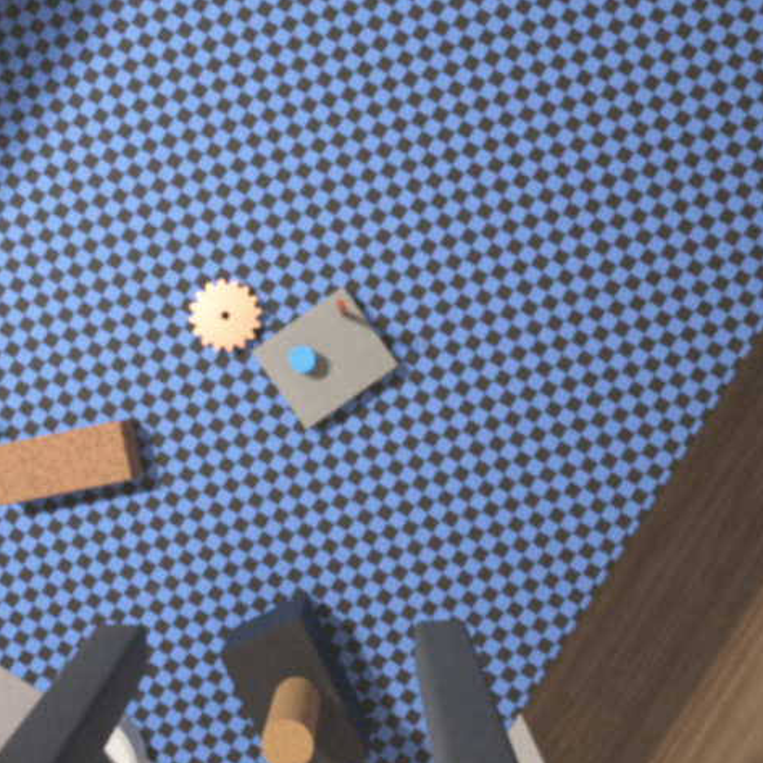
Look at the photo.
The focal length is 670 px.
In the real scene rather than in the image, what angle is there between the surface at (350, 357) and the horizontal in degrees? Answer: 0 deg
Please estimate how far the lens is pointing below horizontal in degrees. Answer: 89 deg
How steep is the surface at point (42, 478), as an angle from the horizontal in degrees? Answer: 0 deg
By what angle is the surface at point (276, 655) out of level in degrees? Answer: 0 deg
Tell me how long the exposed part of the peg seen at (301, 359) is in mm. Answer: 13 mm
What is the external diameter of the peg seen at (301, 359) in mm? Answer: 17 mm
